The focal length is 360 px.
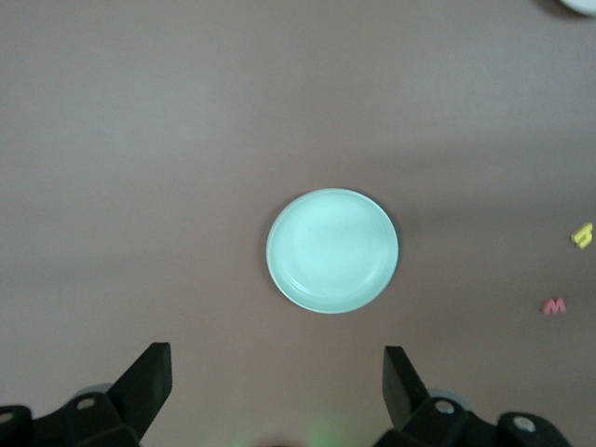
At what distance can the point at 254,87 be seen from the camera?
0.512 meters

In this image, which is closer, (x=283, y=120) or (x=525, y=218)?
(x=283, y=120)

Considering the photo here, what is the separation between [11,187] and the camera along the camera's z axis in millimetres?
537

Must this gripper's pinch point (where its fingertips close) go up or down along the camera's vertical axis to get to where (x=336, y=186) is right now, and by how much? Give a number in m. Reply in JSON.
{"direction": "up", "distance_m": 0.124}

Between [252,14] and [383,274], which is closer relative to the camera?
[252,14]

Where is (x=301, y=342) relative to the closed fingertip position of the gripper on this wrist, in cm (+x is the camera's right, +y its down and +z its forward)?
(1.1, 13.4, 45.2)

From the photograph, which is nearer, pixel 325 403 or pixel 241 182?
pixel 241 182

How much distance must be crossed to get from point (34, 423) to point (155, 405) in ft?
0.132

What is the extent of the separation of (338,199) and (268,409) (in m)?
0.400

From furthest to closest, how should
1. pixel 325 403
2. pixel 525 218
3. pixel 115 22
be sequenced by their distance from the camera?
pixel 325 403 > pixel 525 218 > pixel 115 22

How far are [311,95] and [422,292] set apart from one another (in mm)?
361

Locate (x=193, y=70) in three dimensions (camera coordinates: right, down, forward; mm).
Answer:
(-151, -221, 504)

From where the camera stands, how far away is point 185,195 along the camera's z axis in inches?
21.58

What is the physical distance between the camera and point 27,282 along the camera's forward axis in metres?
0.576

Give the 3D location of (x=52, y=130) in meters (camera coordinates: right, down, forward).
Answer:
(-0.360, -0.140, 0.519)

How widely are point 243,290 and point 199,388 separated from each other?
0.206 meters

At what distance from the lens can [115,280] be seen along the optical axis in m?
0.580

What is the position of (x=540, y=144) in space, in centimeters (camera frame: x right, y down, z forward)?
(36.4, -12.6, 54.3)

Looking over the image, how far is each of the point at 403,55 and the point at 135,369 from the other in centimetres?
52.3

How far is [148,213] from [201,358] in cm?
26.2

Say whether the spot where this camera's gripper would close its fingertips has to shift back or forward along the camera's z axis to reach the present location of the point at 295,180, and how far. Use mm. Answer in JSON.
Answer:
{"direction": "forward", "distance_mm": 383}

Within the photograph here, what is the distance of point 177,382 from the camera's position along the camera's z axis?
62.9 cm

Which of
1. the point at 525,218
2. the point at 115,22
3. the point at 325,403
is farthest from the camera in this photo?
the point at 325,403

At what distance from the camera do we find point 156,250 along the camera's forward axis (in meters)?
0.568

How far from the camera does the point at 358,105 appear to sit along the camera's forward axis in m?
0.523

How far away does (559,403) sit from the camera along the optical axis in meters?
0.662

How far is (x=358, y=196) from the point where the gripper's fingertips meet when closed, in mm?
391
